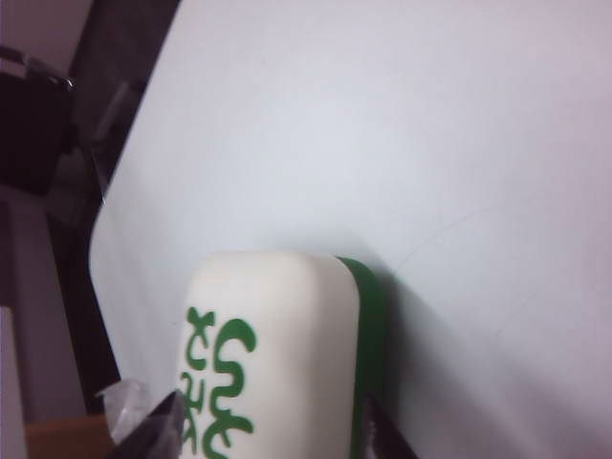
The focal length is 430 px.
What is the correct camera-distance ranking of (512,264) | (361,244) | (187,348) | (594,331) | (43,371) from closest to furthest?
(594,331) → (512,264) → (187,348) → (361,244) → (43,371)

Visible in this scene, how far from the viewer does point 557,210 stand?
0.484ft

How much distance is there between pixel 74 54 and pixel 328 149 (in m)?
2.990

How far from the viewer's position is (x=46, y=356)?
1.718m

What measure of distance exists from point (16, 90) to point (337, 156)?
1440 millimetres

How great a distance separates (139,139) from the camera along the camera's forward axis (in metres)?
0.422

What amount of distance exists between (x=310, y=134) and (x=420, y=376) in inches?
5.52

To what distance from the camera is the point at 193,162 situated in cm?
33.8

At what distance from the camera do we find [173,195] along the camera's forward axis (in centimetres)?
35.3

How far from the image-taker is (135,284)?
14.77 inches

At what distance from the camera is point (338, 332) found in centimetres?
15.3

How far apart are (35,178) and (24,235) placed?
3.325ft

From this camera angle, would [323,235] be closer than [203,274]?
No

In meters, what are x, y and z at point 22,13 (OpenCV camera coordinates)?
(-1.611, -1.195, 2.411)

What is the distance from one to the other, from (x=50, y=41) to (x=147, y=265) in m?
2.827

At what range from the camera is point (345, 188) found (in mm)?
219

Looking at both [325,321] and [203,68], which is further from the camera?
[203,68]

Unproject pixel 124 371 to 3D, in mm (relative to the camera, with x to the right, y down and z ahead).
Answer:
(-155, 119, 363)

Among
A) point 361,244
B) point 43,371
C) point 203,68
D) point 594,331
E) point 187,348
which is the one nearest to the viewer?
point 594,331

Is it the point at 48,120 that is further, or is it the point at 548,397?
the point at 48,120

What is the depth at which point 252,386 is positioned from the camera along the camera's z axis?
151mm

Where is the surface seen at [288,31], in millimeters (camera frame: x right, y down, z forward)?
(-15, -125, 277)

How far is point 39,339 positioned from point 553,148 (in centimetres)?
206.2

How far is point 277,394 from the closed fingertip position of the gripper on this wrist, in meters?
0.054

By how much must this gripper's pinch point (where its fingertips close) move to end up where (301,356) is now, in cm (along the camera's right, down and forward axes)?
(0.6, 0.6, 5.2)

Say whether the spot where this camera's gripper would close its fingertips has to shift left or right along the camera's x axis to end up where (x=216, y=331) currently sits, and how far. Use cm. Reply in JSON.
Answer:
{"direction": "left", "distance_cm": 2.8}

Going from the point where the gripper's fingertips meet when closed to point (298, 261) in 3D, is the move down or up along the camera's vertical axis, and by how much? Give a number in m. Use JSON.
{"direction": "up", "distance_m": 0.025}
